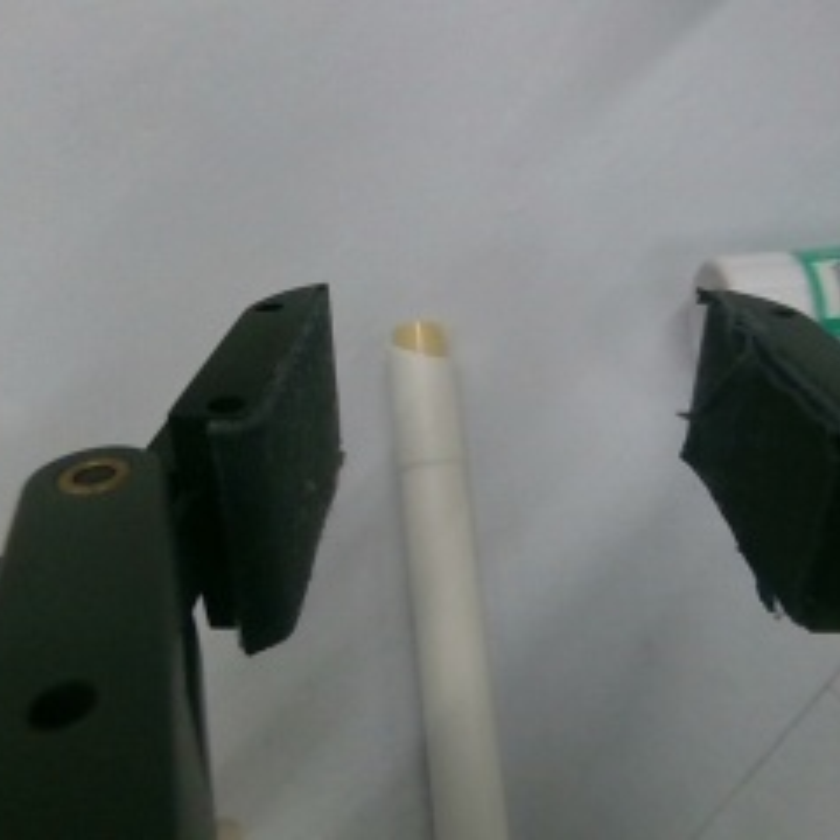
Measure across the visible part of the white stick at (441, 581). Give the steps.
Physical size ≈ 1.2 cm
Opposite edges: (411, 585), (477, 577)
Size in the image = √((477 − 411)² + (585 − 577)²) = 66 px
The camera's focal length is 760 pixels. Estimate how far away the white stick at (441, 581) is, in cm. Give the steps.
Distance = focal length × physical size ÷ size in the image = 760 × 1.2 ÷ 66 = 13.8 cm
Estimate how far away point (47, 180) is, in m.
0.162
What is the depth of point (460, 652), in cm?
13.8
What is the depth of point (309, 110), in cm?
16.6
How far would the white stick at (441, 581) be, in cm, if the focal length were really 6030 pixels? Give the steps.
Distance = focal length × physical size ÷ size in the image = 6030 × 1.2 ÷ 66 = 109.6 cm
